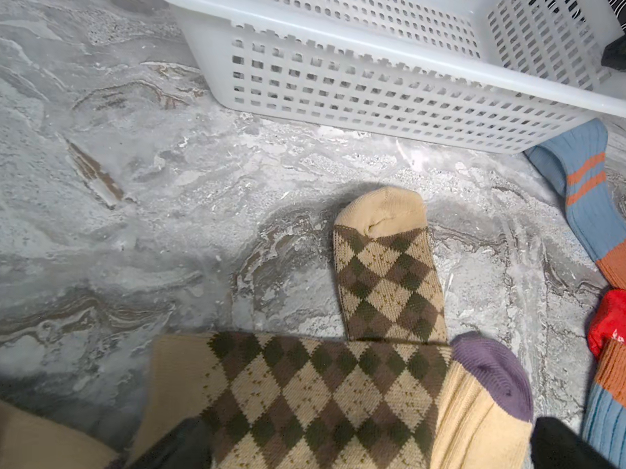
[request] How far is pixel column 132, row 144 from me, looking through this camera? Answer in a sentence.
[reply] It's 24.5 centimetres away.
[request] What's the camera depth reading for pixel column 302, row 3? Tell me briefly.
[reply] Approximately 32.9 centimetres.
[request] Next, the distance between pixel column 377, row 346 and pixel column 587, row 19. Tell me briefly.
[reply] roughly 31.5 centimetres
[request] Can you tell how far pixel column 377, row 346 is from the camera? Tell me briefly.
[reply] Estimated at 20.9 centimetres.
